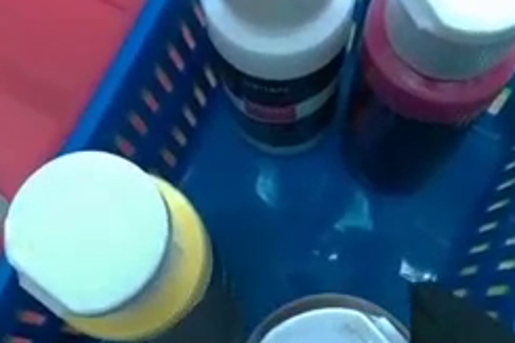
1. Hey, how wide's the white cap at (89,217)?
26 millimetres
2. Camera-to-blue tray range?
213 millimetres
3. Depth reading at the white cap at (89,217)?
109 millimetres
